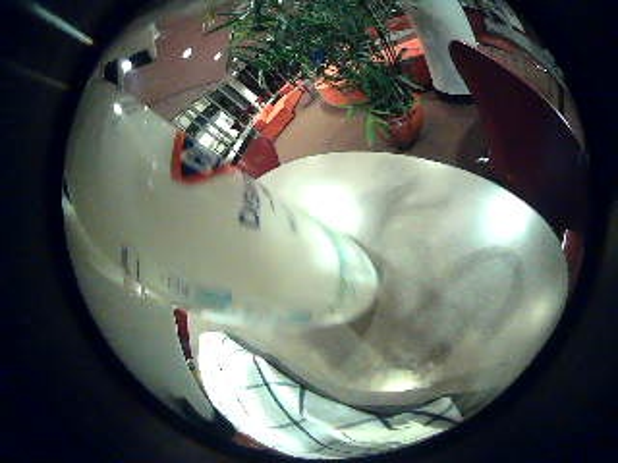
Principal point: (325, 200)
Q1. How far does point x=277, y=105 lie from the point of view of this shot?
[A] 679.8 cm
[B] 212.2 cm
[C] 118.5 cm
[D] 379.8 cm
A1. [D]

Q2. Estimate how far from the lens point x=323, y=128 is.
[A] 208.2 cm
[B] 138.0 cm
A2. [A]

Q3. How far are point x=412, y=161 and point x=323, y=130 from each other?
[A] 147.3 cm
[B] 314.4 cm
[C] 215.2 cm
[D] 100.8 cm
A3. [C]

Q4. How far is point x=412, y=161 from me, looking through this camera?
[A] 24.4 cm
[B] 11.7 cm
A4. [B]

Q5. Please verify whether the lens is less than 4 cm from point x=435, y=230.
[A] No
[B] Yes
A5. [A]

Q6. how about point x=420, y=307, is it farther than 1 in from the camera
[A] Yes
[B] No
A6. [A]

